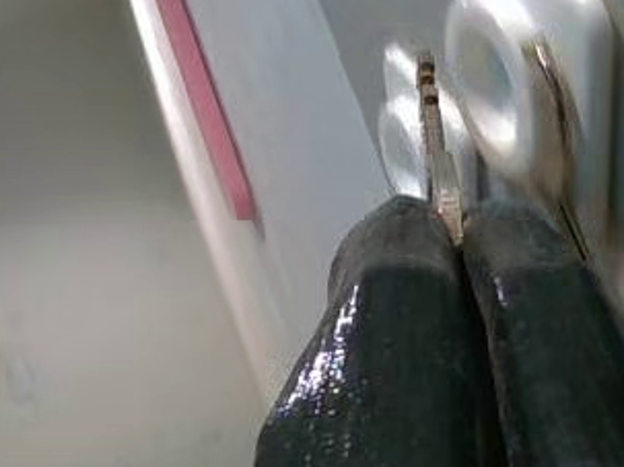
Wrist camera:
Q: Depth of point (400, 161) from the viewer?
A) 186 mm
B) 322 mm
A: A)
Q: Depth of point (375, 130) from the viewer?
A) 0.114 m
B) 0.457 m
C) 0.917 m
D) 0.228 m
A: D)
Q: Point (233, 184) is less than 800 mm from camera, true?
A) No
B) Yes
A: B)
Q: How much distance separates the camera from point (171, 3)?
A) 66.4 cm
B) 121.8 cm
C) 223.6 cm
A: A)
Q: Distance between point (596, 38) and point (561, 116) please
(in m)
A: 0.014 m
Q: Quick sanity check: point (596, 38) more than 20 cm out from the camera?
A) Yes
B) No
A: B)
